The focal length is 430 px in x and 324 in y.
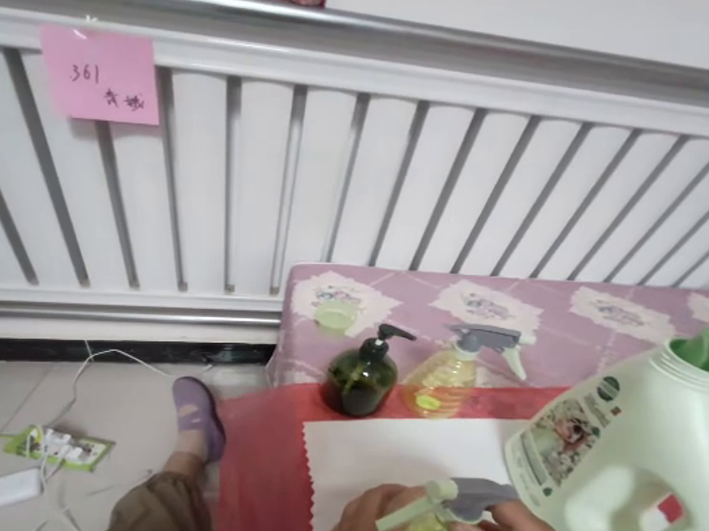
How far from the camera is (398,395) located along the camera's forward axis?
0.554 metres

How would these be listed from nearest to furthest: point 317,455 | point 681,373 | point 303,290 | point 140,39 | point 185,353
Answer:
1. point 681,373
2. point 317,455
3. point 140,39
4. point 303,290
5. point 185,353

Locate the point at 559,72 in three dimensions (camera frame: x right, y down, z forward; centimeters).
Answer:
(31.0, -38.4, 72.9)

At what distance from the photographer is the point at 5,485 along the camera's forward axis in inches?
28.45

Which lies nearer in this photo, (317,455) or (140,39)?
(317,455)

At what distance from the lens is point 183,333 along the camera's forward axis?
1.059m

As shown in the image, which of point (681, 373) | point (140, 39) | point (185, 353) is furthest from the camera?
point (185, 353)

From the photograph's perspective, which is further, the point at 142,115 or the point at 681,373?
the point at 142,115

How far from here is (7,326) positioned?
0.934 m

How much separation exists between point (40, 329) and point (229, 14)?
0.941 metres

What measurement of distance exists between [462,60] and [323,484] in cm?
77.1

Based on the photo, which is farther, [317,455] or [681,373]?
[317,455]

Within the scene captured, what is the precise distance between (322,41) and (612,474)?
75.4cm

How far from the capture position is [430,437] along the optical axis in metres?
0.482

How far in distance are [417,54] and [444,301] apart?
0.526 m

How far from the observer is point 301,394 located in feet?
1.738

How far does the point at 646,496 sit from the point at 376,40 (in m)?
0.779

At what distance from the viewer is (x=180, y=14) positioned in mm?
602

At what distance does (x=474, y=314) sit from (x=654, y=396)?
0.480 meters

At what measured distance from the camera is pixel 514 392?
1.963ft

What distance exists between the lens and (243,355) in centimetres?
266.4

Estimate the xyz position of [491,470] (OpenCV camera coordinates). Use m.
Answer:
(0.155, 0.307, 0.458)

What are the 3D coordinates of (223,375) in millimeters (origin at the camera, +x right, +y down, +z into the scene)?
(-364, 409, 1125)
